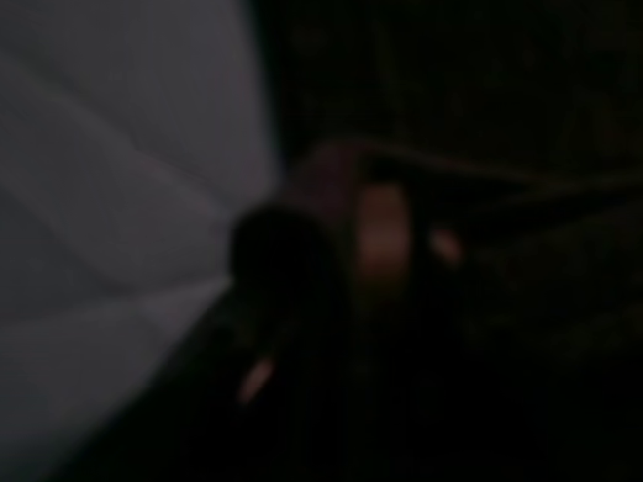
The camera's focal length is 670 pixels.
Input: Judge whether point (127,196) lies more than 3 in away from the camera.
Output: yep
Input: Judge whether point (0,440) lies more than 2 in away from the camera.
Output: yep
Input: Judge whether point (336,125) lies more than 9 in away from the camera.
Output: nope
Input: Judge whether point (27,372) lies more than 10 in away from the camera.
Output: nope
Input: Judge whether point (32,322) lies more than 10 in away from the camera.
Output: nope
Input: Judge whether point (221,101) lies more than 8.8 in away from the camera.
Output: nope
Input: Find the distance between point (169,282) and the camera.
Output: 6.4 in
